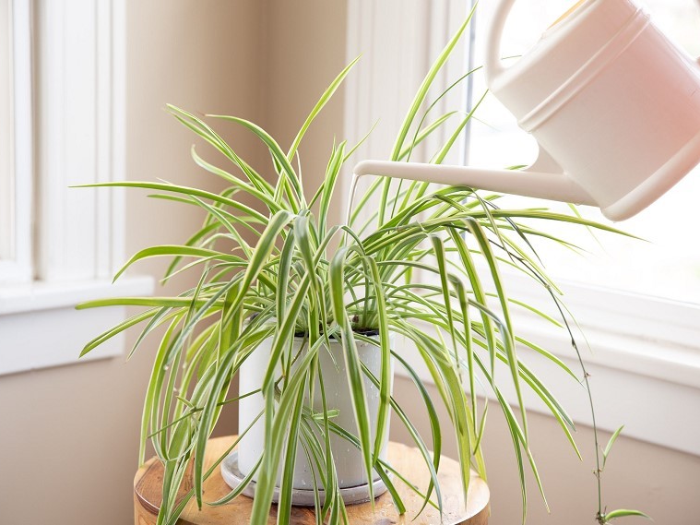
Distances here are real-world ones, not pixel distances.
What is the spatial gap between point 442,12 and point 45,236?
716 millimetres

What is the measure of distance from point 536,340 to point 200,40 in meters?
0.76

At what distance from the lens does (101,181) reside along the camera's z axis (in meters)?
1.33

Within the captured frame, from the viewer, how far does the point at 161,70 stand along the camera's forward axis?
1.40 meters

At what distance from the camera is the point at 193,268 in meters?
1.49

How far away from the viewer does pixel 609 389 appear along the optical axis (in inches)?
46.1

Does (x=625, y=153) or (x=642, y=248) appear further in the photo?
(x=642, y=248)

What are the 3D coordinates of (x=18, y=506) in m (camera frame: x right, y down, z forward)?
(-0.52, 0.38, 1.30)

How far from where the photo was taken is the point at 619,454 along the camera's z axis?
1.17 m

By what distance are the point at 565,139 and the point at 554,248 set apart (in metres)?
0.65

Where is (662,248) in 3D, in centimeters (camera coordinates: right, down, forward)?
(46, -2, 123)

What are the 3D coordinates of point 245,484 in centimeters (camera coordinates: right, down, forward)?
(-10, 21, 79)

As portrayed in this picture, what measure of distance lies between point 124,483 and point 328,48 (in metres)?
0.83

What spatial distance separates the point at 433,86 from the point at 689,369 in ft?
1.92

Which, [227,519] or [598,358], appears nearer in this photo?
[227,519]

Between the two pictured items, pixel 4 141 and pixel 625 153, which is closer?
pixel 625 153

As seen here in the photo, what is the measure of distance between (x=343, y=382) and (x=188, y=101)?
751mm

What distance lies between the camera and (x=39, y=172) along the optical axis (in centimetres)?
128

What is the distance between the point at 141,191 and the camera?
1404 mm

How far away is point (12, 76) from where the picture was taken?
125cm

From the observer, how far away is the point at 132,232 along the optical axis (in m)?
1.39

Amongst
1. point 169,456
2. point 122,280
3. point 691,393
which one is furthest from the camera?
point 122,280

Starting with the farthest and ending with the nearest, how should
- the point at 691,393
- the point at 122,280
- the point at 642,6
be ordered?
the point at 122,280
the point at 691,393
the point at 642,6
